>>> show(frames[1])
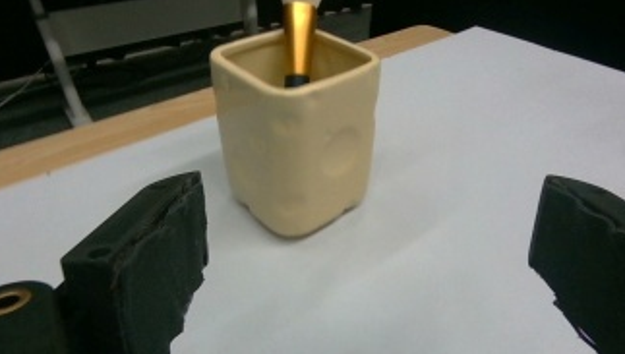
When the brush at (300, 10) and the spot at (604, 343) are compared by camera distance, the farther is the brush at (300, 10).
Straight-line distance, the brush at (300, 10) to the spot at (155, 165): 17.7 cm.
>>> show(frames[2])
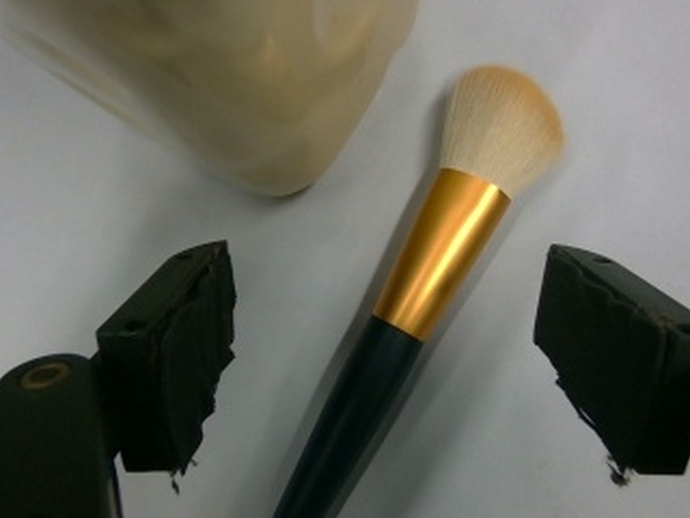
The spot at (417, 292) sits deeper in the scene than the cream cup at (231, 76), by 5.2 cm.
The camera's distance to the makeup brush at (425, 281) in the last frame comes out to 12.5 cm.
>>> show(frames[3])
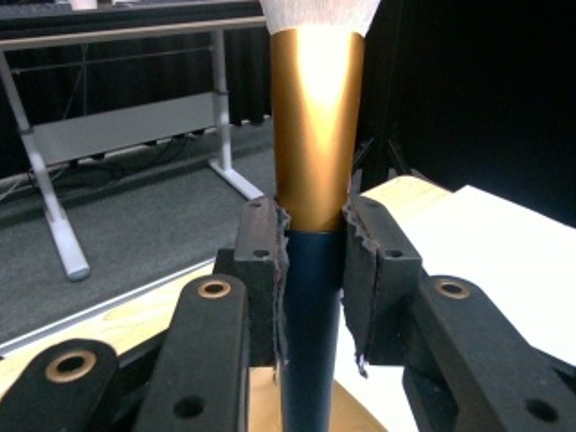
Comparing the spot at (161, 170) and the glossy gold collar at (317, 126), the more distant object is the spot at (161, 170).
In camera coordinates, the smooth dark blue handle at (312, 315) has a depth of 9.5 cm.
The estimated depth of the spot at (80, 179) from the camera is 180.5 cm.
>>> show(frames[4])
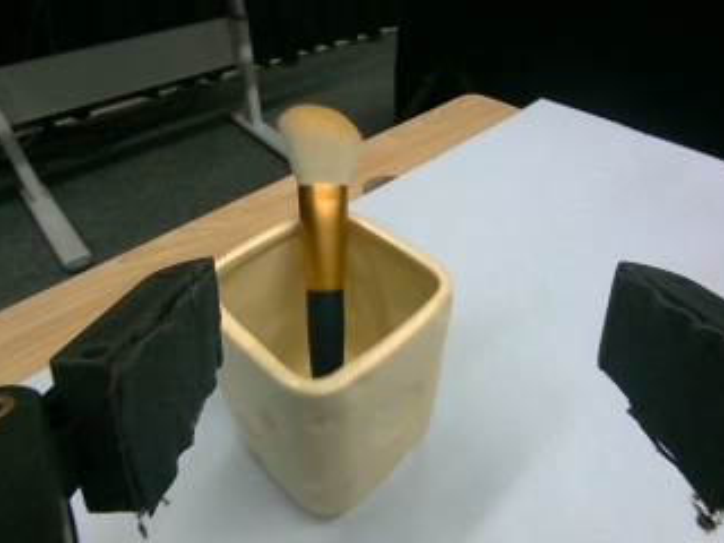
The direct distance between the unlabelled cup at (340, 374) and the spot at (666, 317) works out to 10.2 cm.
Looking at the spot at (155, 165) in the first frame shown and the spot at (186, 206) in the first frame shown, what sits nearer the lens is the spot at (186, 206) in the first frame shown.
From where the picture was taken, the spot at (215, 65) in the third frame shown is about 157.1 cm away.
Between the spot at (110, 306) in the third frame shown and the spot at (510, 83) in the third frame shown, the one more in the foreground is the spot at (510, 83) in the third frame shown.
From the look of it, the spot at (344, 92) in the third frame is 7.9 cm from the camera.
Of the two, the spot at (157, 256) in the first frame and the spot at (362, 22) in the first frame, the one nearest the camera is the spot at (157, 256) in the first frame.
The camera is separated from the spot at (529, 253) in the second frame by 13.8 cm.
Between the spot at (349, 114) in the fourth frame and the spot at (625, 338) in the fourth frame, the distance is 195.1 cm.
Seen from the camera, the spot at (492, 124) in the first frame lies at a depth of 40.9 cm.
